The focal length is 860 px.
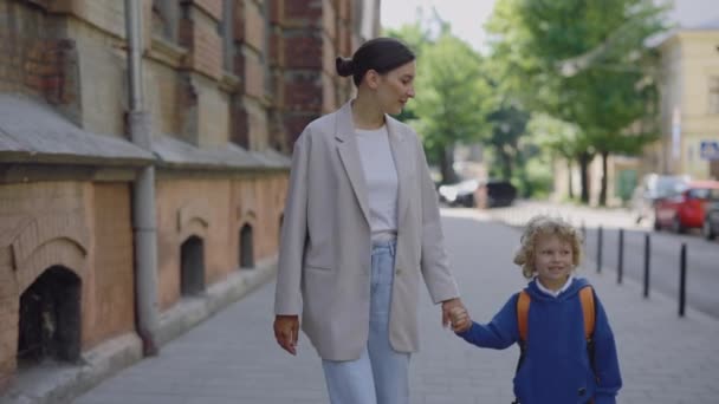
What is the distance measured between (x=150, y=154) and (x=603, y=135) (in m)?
39.3

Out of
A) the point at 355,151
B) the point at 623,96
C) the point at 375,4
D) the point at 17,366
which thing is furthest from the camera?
the point at 623,96

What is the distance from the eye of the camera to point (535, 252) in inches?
142

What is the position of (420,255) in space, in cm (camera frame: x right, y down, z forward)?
(25, 22, 351)

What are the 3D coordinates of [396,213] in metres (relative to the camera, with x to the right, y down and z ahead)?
(0.15, 0.04, 3.38)

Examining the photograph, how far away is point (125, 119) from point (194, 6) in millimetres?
2189

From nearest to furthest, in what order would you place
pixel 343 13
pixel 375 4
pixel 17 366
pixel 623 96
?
pixel 17 366, pixel 343 13, pixel 375 4, pixel 623 96

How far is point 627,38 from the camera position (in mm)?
42531

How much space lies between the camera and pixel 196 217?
8.53 metres

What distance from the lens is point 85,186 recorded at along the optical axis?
583cm

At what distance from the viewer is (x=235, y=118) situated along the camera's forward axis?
11.1m

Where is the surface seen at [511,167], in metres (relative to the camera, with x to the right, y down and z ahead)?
(12.69, -2.91, 71.62)

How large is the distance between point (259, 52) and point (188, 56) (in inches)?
134

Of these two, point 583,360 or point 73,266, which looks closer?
point 583,360

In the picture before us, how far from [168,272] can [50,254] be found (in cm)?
254

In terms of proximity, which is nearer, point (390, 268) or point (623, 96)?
point (390, 268)

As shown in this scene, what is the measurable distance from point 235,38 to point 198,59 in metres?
2.28

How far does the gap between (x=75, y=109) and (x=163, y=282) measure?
2.22 meters

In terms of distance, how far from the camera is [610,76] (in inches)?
1716

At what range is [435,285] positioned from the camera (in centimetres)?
358

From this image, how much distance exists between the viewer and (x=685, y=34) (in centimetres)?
4534

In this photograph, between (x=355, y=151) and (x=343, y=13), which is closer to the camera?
(x=355, y=151)

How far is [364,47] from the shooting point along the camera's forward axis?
134 inches
